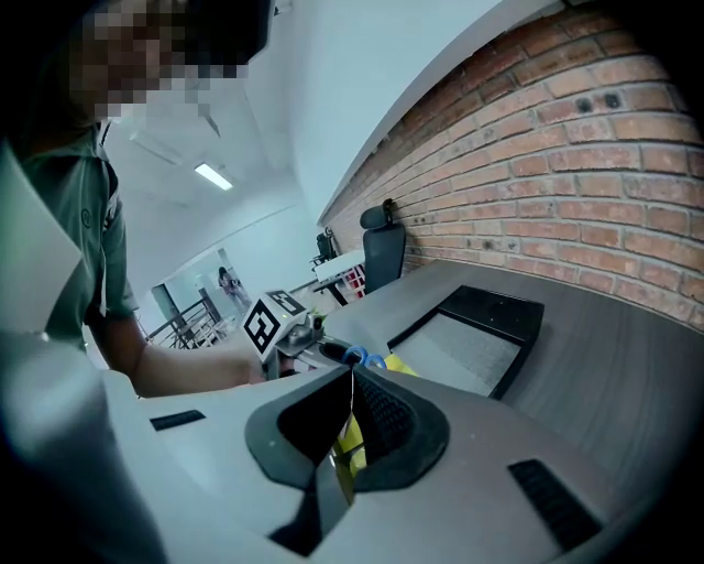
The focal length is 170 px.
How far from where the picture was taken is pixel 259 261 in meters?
3.625

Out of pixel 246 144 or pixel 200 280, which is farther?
pixel 200 280

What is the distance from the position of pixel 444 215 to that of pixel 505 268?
0.311 metres

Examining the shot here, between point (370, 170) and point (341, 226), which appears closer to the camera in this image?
point (370, 170)

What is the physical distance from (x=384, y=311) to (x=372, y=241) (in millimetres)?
673

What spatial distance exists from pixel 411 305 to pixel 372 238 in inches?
27.72

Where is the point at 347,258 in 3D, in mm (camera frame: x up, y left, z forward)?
(268, 84, 1745)

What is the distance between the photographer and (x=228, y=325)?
3057mm

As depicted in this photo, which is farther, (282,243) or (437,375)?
(282,243)

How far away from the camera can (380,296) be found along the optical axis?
25.83 inches

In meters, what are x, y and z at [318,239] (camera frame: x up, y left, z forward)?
(1.028, 0.854, 3.769)

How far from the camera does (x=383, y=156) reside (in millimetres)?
765

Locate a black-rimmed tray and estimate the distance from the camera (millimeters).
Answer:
(501, 308), 249 millimeters

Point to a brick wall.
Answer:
(573, 175)

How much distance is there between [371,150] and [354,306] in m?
0.803

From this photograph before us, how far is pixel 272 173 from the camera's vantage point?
3.158m

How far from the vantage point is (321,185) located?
1677mm

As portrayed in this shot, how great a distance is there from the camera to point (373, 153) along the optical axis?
822mm

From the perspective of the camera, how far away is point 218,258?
11.020 ft
